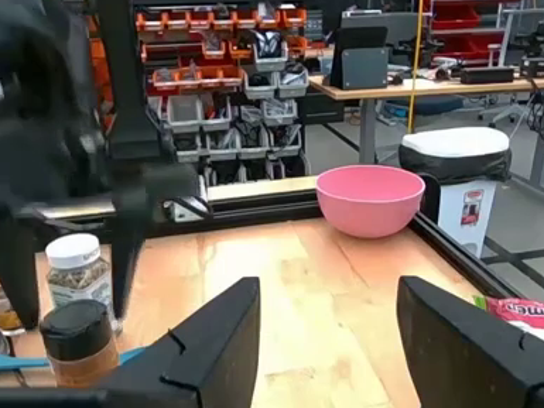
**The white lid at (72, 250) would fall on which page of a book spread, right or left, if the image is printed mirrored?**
Right.

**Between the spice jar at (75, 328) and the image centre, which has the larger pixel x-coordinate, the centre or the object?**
The centre.

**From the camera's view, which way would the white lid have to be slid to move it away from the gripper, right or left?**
Left.

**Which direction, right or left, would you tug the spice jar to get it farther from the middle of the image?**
Left.

